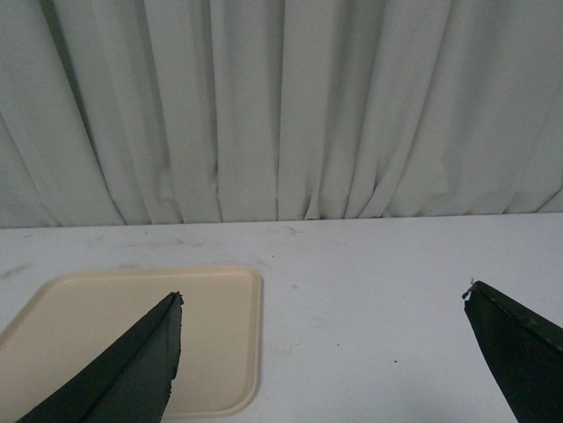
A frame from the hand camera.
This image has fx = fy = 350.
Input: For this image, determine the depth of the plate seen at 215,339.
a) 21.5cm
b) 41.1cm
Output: b) 41.1cm
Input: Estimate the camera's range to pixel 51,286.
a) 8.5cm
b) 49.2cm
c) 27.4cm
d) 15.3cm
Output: b) 49.2cm
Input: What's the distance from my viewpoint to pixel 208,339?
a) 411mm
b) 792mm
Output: a) 411mm
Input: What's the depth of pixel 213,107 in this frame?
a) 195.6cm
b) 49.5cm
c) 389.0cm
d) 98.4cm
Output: b) 49.5cm
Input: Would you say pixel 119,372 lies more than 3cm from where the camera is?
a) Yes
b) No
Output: a) Yes
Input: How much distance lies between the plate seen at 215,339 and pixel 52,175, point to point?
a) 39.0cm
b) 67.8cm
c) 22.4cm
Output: a) 39.0cm
